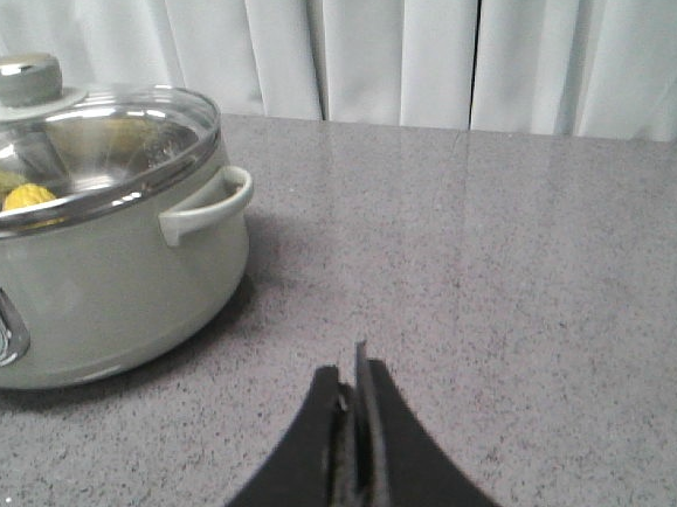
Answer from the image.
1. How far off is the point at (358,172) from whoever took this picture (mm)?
It's about 657 millimeters away.
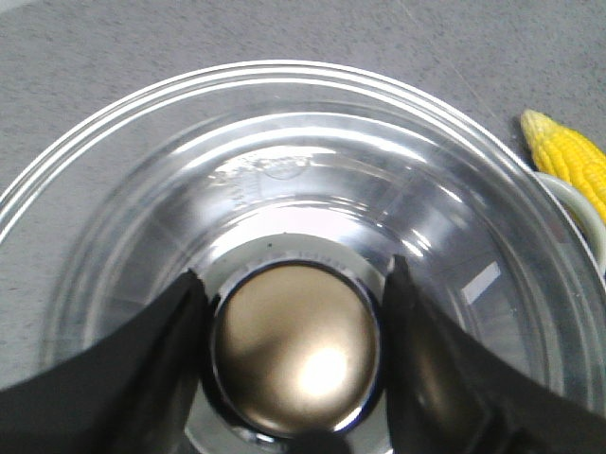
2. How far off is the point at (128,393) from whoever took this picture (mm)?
It's about 71 millimeters away.
